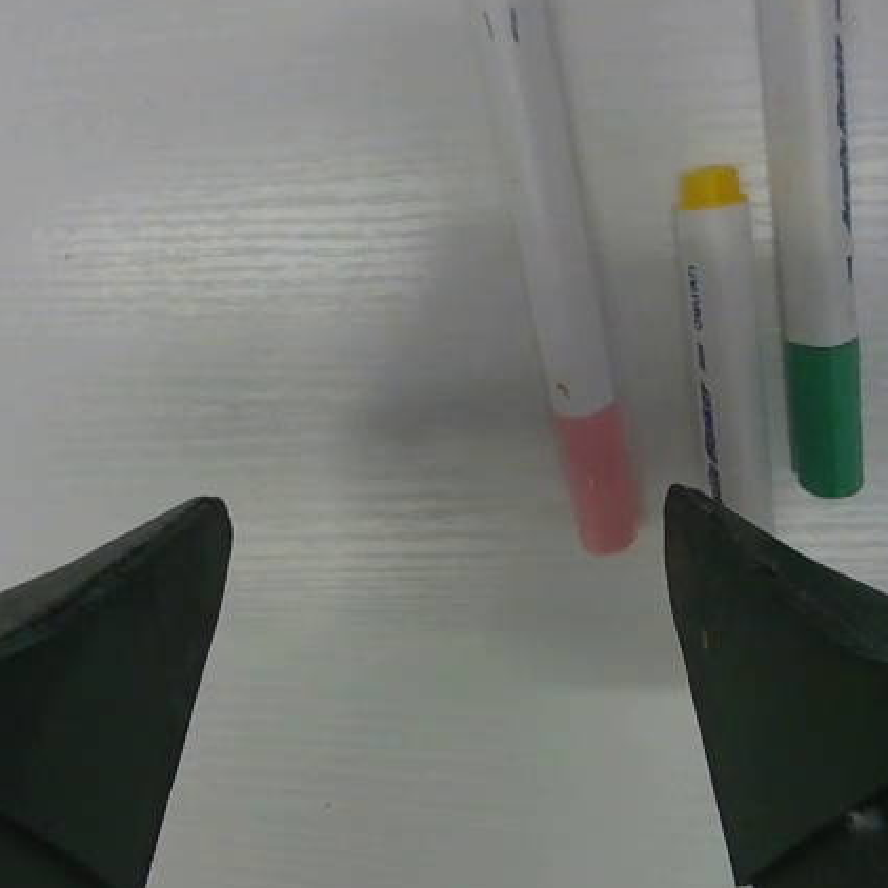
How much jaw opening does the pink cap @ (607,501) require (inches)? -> Approx. 0.5 in
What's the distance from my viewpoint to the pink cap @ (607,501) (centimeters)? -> Approx. 17.3 cm
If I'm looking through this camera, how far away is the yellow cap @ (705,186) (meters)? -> Approx. 0.151 m
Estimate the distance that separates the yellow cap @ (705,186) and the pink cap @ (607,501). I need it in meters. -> Approx. 0.066 m
